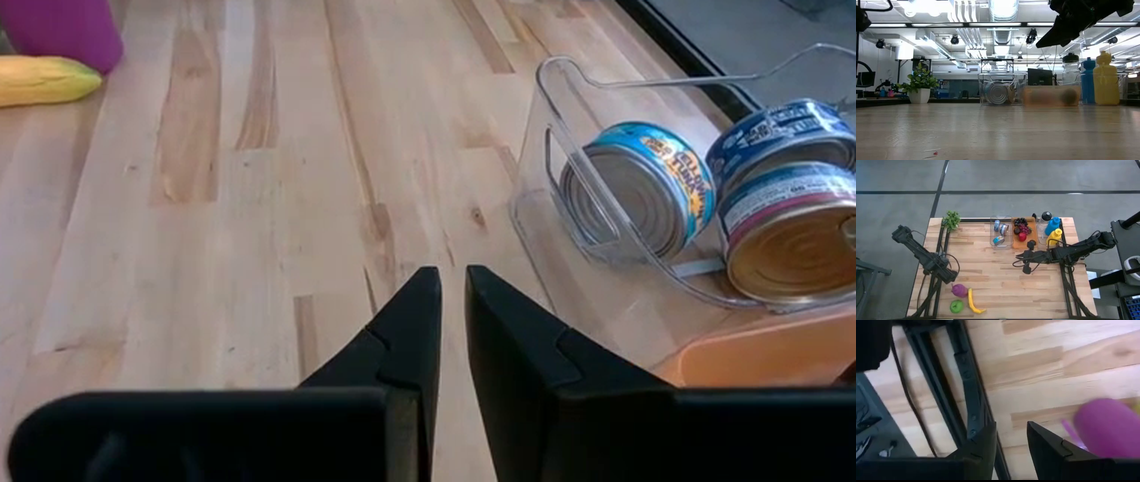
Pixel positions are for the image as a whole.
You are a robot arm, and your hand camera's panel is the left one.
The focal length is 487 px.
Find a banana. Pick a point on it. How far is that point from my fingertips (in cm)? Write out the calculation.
Where the fingertips would meet: pixel (463, 292), depth ~ 10.9 cm
Banana: pixel (16, 82), depth ~ 34.2 cm
Forward = object depth - fingertip depth = 34.2 - 10.9 = 23.3 cm
Right of the fingertips ~ -29.5 cm
Down from the fingertips ~ -10.9 cm
Straight-line distance = sqrt(forward**2 + right**2 + down**2) = sqrt(23.3**2 + (-29.5)**2 + (-10.9)**2) = 39.1 cm
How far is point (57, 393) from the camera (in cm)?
23.3
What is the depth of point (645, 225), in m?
0.28
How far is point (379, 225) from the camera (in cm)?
32.2
